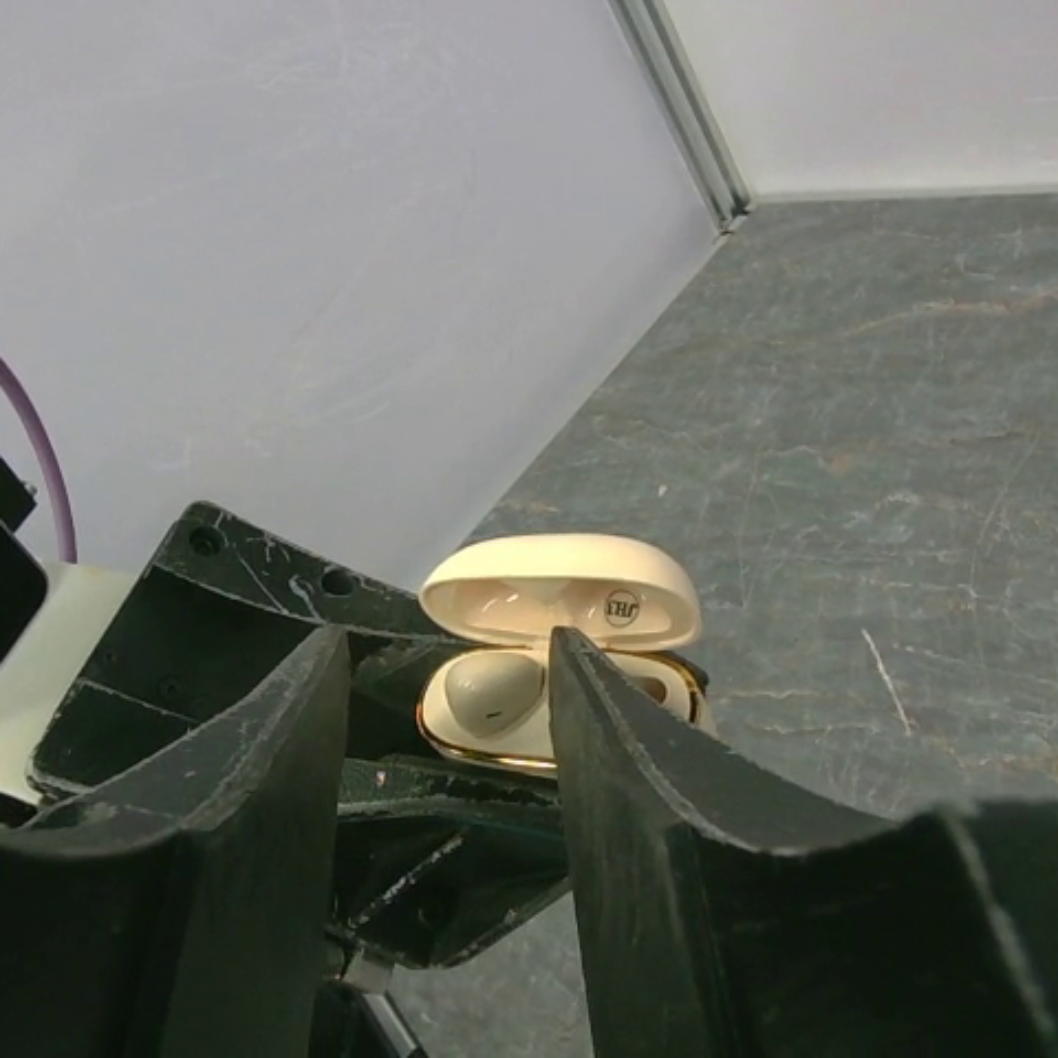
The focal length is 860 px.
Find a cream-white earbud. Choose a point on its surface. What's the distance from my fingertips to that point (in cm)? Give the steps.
Where the fingertips would meet: pixel (449, 650), depth ≈ 14.9 cm
Cream-white earbud: pixel (492, 684), depth ≈ 15.7 cm
Forward = object depth - fingertip depth = 15.7 - 14.9 = 0.8 cm
Right of the fingertips ≈ 0.8 cm
Down from the fingertips ≈ 0.7 cm
Distance = √(forward² + right² + down²) = √(0.8² + 0.8² + 0.7²) = 1.3 cm
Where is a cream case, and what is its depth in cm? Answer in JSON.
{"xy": [501, 594], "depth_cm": 16.1}
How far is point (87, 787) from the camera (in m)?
0.17
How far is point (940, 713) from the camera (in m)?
0.43
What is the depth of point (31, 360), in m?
0.60
